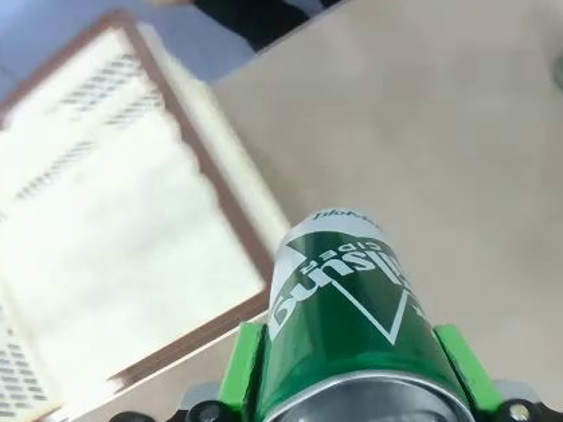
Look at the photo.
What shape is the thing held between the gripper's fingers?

A cylinder

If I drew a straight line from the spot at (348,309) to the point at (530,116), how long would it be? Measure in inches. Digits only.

17.9

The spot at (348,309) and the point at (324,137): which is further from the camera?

point at (324,137)

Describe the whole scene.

A gripper with bright green fingertips holds a green and white cider can over a plain beige surface. To the left is a blurry pale page or panel with a brown border and some lines of dark print. A patch of blue-grey and something black are visible at the top.

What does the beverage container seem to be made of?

It seems to be made of metal.

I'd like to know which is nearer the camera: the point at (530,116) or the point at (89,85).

point at (89,85)

